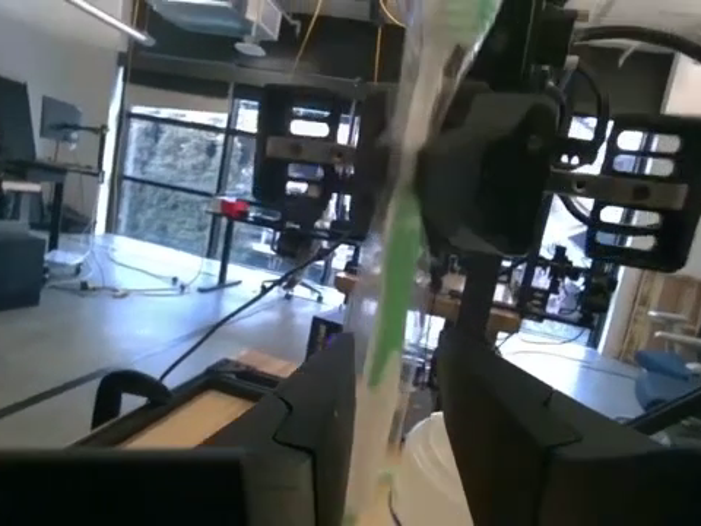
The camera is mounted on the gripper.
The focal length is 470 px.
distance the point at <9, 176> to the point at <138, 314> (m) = 1.30
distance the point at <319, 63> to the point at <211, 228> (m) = 1.98
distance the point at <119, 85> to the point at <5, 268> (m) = 2.73
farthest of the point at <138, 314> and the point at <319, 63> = point at <319, 63>
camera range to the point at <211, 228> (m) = 4.98
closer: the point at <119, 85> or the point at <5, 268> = point at <5, 268>
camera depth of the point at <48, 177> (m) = 3.61
